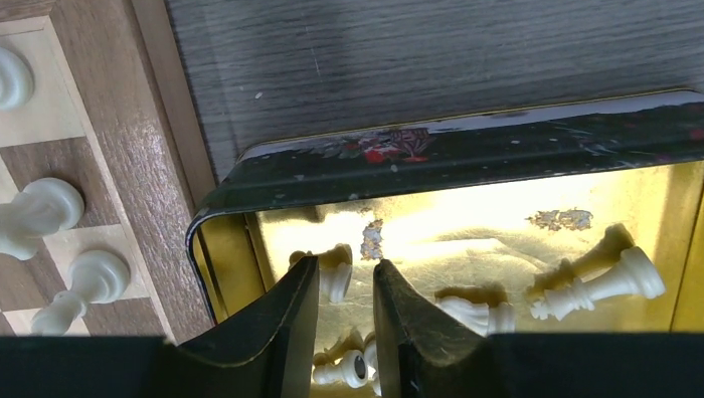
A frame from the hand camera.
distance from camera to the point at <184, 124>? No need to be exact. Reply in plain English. The depth of the point at <184, 124> is 15 centimetres.
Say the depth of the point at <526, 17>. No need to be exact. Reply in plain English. The camera is separated from the point at <526, 17> by 14 centimetres.
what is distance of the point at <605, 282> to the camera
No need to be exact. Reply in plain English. The camera sees the point at <605, 282> at a depth of 16 centimetres.
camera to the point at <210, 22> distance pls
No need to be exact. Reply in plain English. The distance between the camera and the point at <210, 22> comes out to 14 centimetres.
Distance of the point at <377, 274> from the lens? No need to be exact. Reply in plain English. From the lens, the point at <377, 274> is about 12 centimetres away.
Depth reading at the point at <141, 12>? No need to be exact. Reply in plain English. Along the camera's viewing axis, the point at <141, 12> is 13 centimetres out.
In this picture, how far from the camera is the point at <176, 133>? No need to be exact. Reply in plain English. The distance from the camera to the point at <176, 133> is 14 centimetres.
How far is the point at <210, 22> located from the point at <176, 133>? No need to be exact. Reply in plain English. The vector from the point at <210, 22> to the point at <176, 133> has a length of 4 centimetres.
